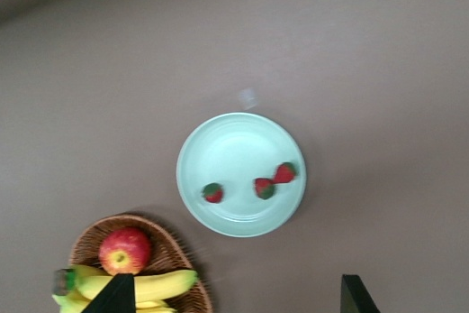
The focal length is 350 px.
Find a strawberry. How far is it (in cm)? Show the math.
Location: (285, 173)
Endpoints: (272, 179), (294, 168)
Size in pixels = √((294 − 272)² + (179 − 168)²) = 25 px
Physical size ≈ 3.7 cm
Depth = focal length × physical size ÷ size in pixels = 350 × 3.7 ÷ 25 = 51.8 cm
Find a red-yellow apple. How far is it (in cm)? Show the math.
Location: (125, 250)
Endpoints: (99, 252), (150, 249)
Size in pixels = √((150 − 99)² + (252 − 249)²) = 51 px
Physical size ≈ 7.6 cm
Depth = focal length × physical size ÷ size in pixels = 350 × 7.6 ÷ 51 = 52.2 cm
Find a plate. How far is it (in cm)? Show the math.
Location: (237, 148)
Endpoints: (176, 174), (305, 174)
Size in pixels = 305 − 176 = 129 px
Physical size ≈ 20.3 cm
Depth = focal length × physical size ÷ size in pixels = 350 × 20.3 ÷ 129 = 55.1 cm
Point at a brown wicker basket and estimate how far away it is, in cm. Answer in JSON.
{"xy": [169, 258], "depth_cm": 58.3}
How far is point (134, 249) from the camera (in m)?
0.54
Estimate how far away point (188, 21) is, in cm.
53.9
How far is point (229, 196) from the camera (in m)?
0.57
